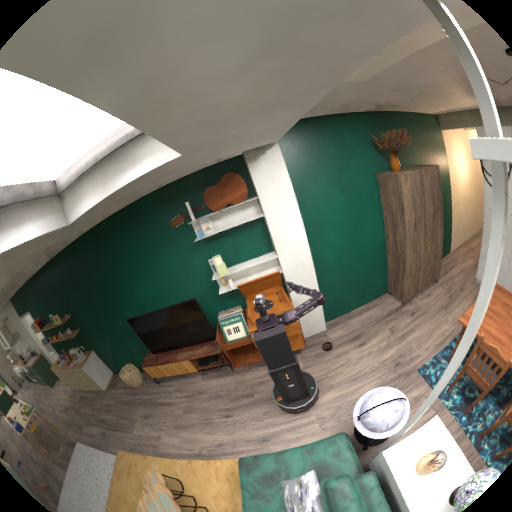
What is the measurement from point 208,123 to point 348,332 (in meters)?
2.949

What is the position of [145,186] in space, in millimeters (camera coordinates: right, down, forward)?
(-1017, -640, 1552)

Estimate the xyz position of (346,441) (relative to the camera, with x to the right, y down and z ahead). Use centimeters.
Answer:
(71.6, 146.8, 95.5)

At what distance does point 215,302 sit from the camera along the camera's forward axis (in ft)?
8.404

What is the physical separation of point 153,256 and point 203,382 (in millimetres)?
1992

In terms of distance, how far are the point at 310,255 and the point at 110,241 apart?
258.7cm

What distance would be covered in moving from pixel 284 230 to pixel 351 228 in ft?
3.242

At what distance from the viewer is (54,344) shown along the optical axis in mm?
2604

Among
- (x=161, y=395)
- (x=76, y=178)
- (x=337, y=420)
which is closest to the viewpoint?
(x=76, y=178)

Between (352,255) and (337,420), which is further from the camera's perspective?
(352,255)

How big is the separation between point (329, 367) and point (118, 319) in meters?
3.180

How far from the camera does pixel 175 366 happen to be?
2441 millimetres

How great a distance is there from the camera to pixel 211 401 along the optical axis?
2.157 meters

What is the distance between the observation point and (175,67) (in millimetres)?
286

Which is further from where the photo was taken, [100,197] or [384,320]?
[384,320]

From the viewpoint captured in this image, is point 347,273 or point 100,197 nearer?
point 100,197

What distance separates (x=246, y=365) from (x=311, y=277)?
1614 millimetres

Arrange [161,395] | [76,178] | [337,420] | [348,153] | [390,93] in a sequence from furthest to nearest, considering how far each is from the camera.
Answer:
[161,395] > [348,153] > [337,420] > [390,93] > [76,178]

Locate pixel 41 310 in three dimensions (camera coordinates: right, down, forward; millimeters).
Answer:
(-4563, 1159, 2295)

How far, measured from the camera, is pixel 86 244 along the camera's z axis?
207.5 centimetres

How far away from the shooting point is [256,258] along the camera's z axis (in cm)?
239.0

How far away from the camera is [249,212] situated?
87.26 inches

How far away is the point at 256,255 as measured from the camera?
2.402 meters
